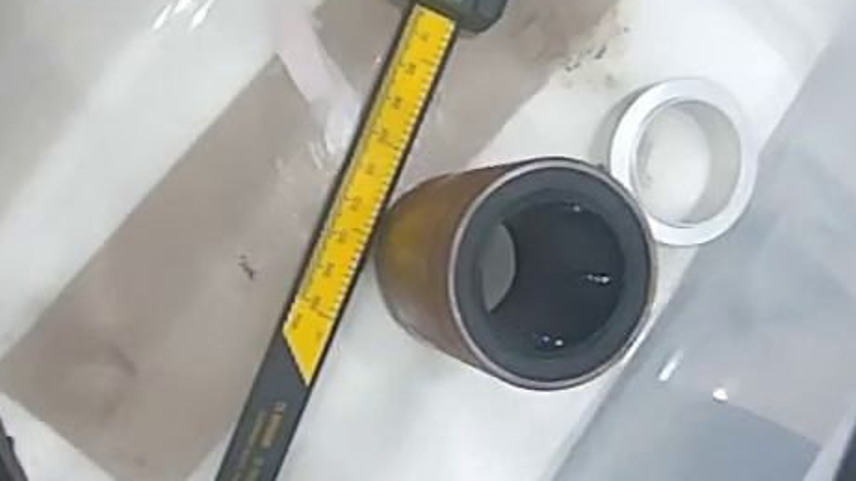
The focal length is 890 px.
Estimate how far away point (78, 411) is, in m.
0.243
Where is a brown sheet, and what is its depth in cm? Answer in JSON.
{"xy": [130, 364], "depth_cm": 24.6}
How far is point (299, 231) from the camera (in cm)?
25.1
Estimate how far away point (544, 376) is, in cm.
19.8
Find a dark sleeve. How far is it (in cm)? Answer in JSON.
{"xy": [541, 270], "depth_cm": 24.6}
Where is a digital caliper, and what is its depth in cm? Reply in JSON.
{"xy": [431, 64], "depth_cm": 24.7}
